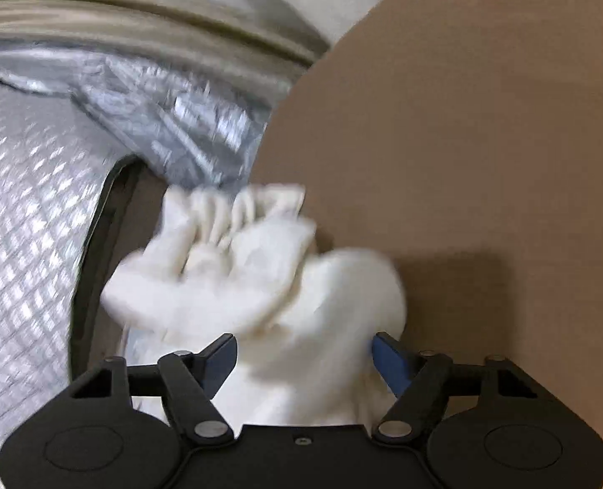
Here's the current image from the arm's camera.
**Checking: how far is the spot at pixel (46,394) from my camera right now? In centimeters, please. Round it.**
Close to 59 centimeters.

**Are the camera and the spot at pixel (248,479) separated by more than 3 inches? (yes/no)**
No

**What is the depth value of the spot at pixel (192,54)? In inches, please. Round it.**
Roughly 31 inches.

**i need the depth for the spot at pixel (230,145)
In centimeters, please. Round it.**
Roughly 89 centimeters from the viewpoint.

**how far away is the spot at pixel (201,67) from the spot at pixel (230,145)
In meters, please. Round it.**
Roughly 0.28 meters.

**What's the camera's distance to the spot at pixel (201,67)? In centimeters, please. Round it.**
It's 82 centimeters away.

